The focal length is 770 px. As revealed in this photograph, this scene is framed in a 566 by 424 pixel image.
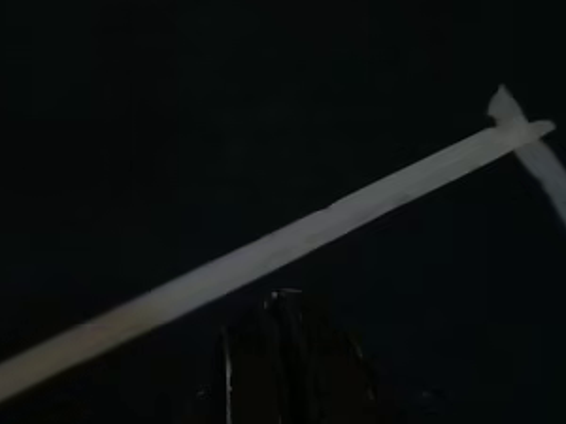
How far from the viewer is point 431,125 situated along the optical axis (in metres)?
0.717

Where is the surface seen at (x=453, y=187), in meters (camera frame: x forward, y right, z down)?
(0.700, 0.151, -0.023)

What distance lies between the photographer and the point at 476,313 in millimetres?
669

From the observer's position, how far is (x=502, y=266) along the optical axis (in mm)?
681

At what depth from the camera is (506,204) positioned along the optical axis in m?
0.696

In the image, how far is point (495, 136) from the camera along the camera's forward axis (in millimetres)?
715

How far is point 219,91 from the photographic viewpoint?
0.727 metres

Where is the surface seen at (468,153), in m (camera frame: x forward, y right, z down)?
(0.709, 0.166, -0.054)

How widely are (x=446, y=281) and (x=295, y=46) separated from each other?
0.262 metres

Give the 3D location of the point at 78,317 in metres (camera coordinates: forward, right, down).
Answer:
(0.665, -0.180, 0.092)

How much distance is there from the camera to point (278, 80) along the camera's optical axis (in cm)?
73.0

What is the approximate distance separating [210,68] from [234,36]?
1.65 inches

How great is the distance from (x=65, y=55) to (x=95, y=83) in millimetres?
46

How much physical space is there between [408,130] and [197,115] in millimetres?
197

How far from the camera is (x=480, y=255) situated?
2.241 ft

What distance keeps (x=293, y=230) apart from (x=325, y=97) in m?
0.134

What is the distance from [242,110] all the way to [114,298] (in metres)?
0.211

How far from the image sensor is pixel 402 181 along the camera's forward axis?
701 millimetres
